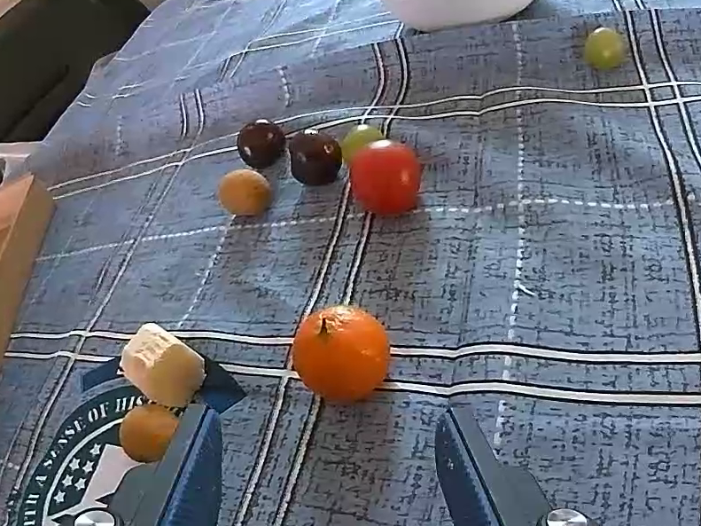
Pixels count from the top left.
Input: How wide must the gripper open to fit around the red tomato in inches? Just the number.
Output: 1.3
Input: From this vantage point, how far off is the red tomato in inches? Just the number.
Output: 9.2
